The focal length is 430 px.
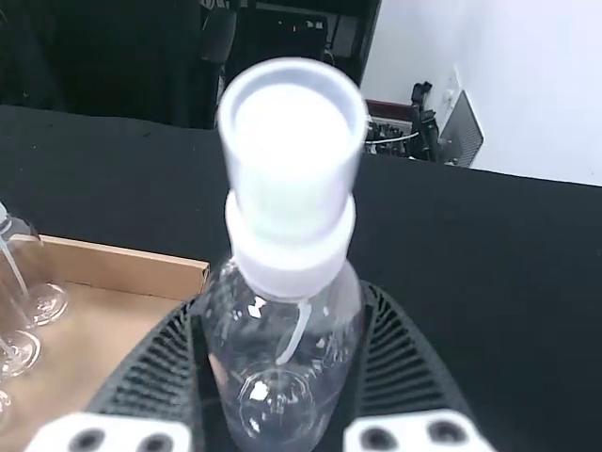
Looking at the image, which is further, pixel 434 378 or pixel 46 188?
pixel 46 188

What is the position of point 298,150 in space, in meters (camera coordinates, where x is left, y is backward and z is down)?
(-0.001, -0.069, -0.011)

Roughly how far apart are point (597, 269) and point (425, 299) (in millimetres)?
172

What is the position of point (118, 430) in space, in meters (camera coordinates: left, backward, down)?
(0.030, -0.073, 0.036)

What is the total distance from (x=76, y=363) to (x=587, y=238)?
1.501 feet

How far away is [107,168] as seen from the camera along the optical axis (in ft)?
1.39

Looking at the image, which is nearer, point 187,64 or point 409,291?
point 409,291

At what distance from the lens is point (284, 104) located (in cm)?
7.1

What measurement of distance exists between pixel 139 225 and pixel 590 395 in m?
0.39

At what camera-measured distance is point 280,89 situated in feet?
0.23

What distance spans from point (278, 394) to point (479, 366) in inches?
10.25

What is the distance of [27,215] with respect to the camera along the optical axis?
0.38m

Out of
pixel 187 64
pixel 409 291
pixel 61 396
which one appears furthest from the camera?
pixel 187 64

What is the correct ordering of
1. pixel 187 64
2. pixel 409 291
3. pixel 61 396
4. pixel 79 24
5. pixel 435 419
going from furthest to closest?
pixel 187 64, pixel 79 24, pixel 409 291, pixel 61 396, pixel 435 419

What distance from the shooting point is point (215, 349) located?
10.7 cm

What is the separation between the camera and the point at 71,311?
1.077 ft

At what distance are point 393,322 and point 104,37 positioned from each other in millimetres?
789

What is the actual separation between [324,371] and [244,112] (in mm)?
73

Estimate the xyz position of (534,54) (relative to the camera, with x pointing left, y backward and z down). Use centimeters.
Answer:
(-49.4, -88.1, -34.2)

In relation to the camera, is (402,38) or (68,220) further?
(402,38)

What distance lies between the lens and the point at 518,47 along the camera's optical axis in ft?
3.10

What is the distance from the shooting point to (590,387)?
0.32 meters

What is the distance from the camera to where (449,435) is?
75 mm
